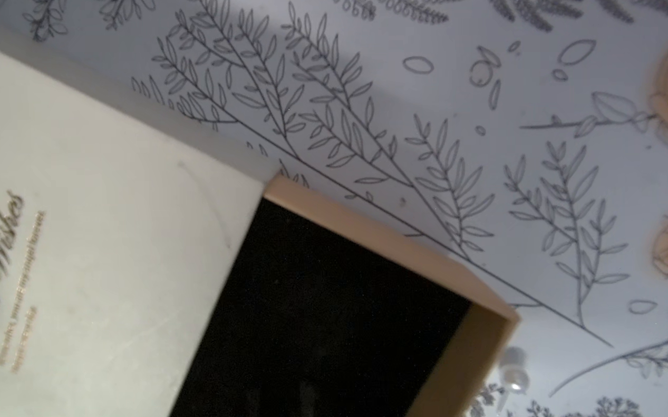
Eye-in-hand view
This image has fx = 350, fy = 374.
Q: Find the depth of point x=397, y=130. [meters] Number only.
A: 0.105
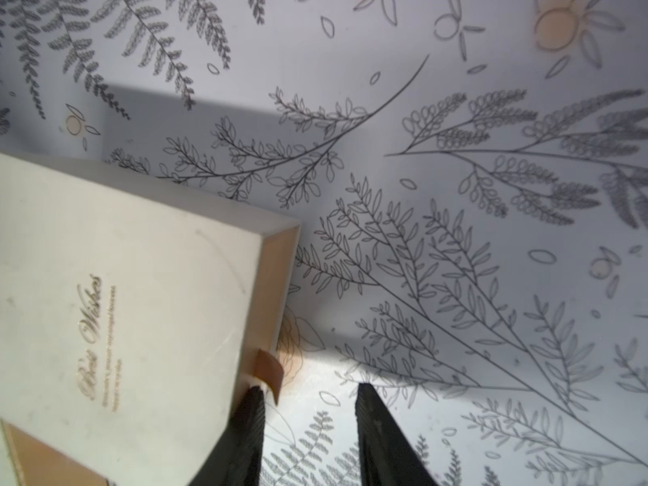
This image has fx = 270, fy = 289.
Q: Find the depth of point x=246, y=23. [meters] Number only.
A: 0.095
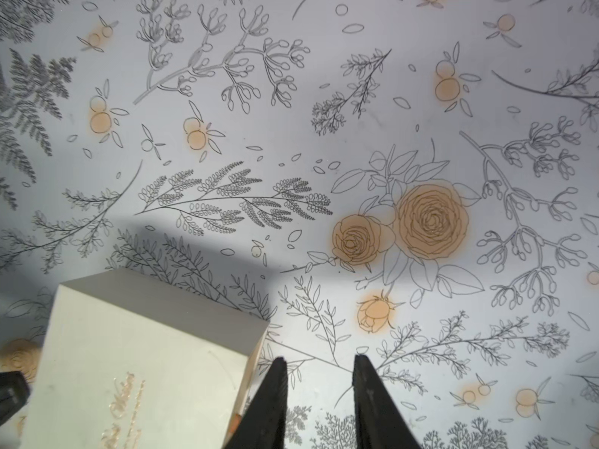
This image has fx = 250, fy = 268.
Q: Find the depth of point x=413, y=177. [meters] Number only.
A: 0.133
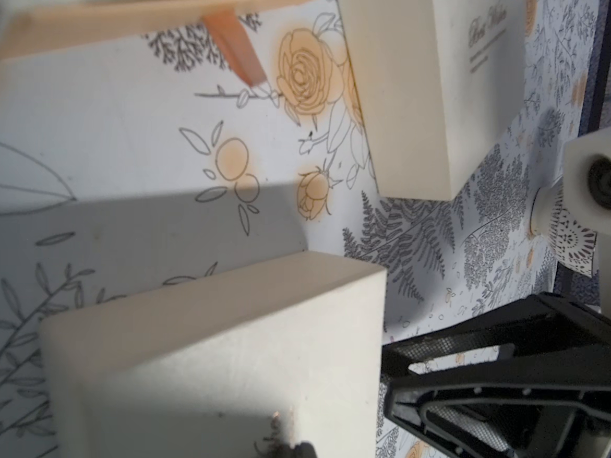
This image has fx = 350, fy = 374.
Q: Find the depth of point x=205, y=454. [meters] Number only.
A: 0.072
